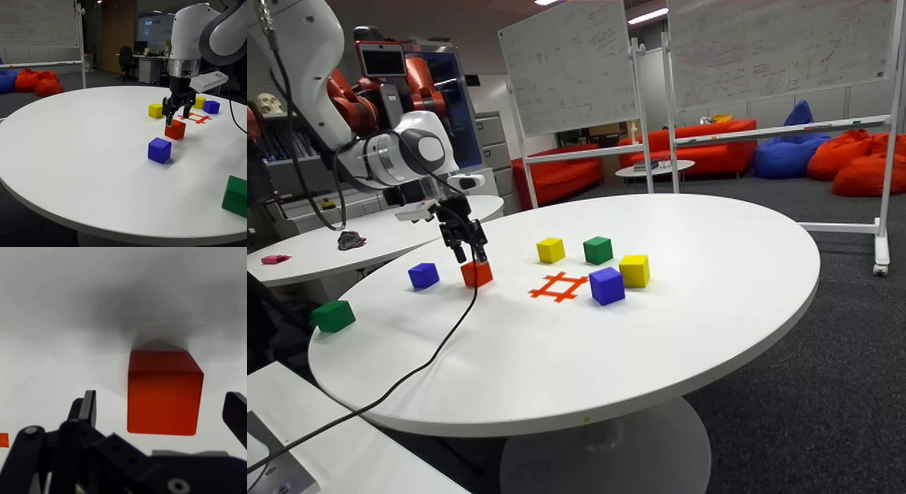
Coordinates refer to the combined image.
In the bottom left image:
Planning a pinch grasp on the orange block @ [164, 403]: how wide is it? Give it in mm.
Answer: ~49 millimeters
